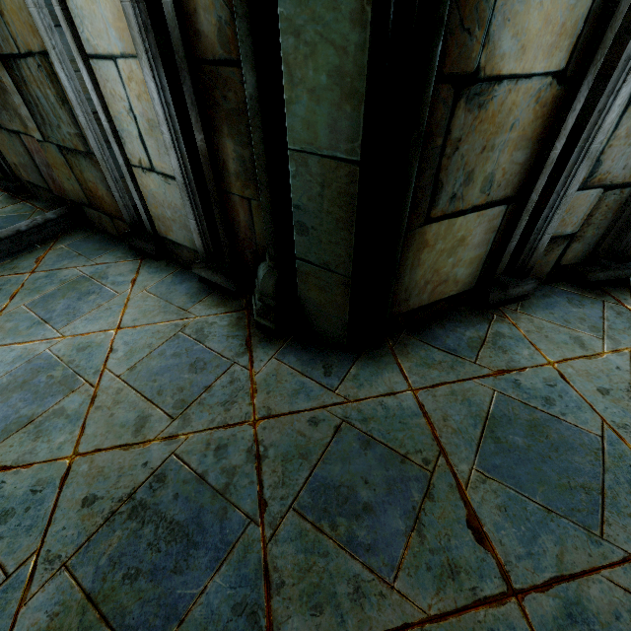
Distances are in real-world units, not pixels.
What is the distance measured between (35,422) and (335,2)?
2421 millimetres

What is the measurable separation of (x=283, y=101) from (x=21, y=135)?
3422 mm

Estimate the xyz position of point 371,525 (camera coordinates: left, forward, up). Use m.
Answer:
(-0.25, 1.39, -0.93)

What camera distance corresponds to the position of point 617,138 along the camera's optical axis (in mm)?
1825

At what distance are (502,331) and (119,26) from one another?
2942 mm

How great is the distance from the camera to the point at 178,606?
1.21m

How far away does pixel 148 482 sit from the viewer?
5.04ft

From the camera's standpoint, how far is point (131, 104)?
2.00 meters

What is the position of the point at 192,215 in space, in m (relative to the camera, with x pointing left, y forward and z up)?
(0.88, 2.27, 0.72)

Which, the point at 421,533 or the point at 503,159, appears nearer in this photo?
the point at 421,533

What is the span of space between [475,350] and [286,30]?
1.98 metres

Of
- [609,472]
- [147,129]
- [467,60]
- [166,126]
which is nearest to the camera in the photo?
[467,60]

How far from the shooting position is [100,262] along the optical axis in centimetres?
295

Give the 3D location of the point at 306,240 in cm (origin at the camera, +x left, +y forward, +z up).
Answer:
(5, 170, 41)

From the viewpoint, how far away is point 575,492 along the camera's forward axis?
1.47 m

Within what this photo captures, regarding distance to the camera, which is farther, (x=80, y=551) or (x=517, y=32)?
(x=80, y=551)

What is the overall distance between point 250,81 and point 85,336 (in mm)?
2005

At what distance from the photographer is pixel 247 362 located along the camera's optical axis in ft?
6.77

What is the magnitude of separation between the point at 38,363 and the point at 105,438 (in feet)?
2.84

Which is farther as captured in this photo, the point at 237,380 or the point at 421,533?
the point at 237,380

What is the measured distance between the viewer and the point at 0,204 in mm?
3932

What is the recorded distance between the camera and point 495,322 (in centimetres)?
229

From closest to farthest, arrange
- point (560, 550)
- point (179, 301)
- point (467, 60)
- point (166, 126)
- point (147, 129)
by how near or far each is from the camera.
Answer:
1. point (467, 60)
2. point (560, 550)
3. point (166, 126)
4. point (147, 129)
5. point (179, 301)
